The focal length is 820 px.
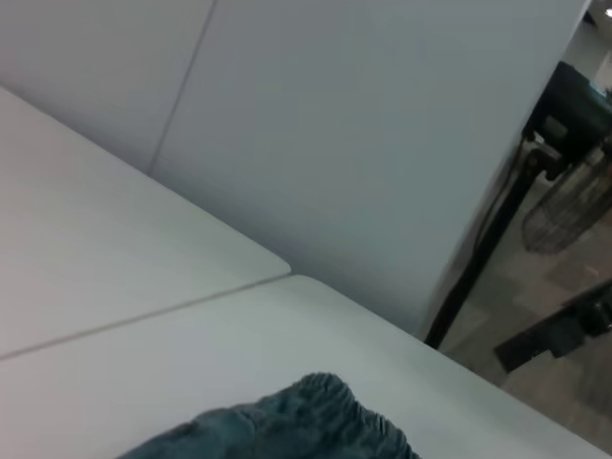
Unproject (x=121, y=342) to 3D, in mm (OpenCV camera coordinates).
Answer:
(-134, 83, 599)

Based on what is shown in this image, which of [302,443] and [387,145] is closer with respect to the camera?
[302,443]

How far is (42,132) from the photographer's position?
97.6 cm

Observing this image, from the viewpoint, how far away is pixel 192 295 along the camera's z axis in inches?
28.40

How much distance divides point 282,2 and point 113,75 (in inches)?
9.41

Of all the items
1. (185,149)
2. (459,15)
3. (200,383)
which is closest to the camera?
(200,383)

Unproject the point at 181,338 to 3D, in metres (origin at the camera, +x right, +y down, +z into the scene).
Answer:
(-0.097, 0.085, 0.639)

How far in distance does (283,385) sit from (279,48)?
1.376 ft

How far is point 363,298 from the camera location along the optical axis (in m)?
0.908

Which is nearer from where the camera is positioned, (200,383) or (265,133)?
(200,383)

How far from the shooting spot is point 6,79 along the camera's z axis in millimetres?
1067

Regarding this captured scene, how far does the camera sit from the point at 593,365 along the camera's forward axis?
10.392 feet

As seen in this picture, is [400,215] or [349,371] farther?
[400,215]

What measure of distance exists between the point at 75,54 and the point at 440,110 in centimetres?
46.2

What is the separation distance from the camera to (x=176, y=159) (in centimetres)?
98.1

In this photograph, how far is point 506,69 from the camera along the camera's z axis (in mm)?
816

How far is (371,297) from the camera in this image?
2.965 ft

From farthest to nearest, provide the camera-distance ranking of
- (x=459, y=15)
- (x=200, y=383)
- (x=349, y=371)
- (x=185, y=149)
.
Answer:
(x=185, y=149) → (x=459, y=15) → (x=349, y=371) → (x=200, y=383)

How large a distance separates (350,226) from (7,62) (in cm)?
50.2

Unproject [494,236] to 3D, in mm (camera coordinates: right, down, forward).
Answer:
(403, 16, 1738)

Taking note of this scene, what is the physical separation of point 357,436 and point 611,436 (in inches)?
91.47

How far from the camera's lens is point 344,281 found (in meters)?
0.914

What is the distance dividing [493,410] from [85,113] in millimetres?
608
